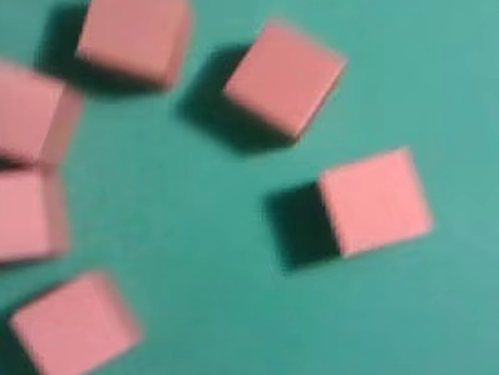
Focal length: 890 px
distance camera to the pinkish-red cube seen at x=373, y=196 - 30.2 cm.
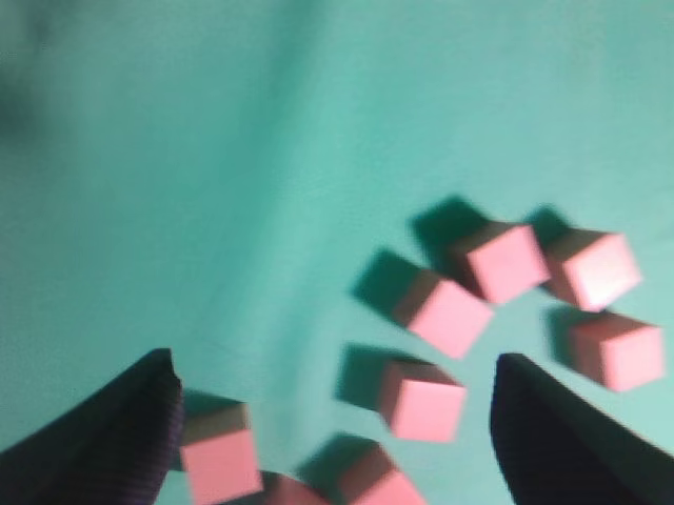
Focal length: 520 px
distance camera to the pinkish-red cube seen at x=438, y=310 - 24.1 cm.
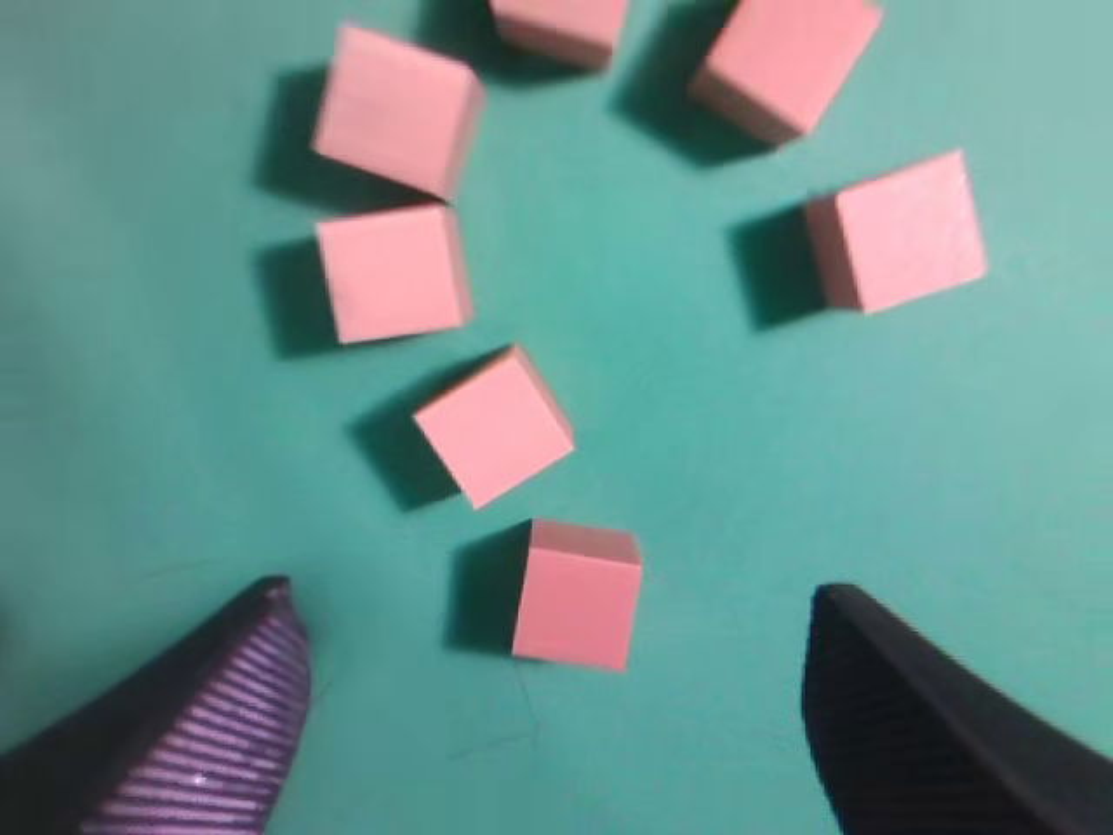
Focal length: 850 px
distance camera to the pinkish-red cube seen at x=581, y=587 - 22.3 cm.
